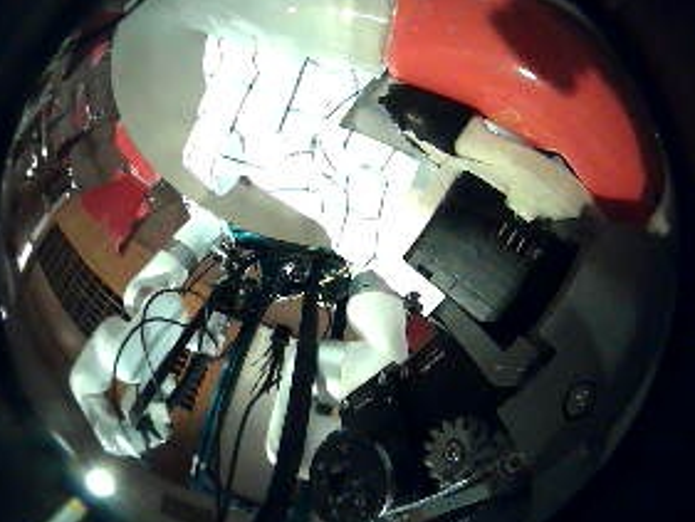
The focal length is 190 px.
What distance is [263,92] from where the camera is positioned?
14.6cm

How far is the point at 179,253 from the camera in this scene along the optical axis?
1.096 feet

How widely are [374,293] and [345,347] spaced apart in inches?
3.66

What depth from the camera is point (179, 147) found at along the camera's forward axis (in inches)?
8.76

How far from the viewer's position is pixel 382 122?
0.650 ft

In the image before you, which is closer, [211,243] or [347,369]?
[347,369]

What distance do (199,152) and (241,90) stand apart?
0.112 meters

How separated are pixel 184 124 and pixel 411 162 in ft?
1.197

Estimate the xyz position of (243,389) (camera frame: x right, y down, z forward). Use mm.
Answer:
(-1431, 1855, 2148)

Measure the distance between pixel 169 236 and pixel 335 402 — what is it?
246.7 centimetres

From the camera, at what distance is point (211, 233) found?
0.417m

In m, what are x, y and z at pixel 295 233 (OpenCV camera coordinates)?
(-0.097, -0.051, 0.345)

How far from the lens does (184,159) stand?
201mm

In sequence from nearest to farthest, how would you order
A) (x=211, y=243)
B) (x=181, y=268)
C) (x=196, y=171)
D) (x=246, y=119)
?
1. (x=246, y=119)
2. (x=196, y=171)
3. (x=181, y=268)
4. (x=211, y=243)

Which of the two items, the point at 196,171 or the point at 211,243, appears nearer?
the point at 196,171

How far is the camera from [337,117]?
179mm

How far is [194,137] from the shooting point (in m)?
0.182

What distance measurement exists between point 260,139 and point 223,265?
529 millimetres

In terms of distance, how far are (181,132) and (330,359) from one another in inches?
17.38

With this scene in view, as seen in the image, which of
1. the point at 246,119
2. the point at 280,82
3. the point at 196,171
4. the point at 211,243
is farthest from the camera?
the point at 211,243

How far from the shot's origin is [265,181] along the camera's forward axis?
25.4 centimetres

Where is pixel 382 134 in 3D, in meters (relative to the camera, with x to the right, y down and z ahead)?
(0.046, -0.160, 0.209)

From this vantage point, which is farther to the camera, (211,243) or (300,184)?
(211,243)
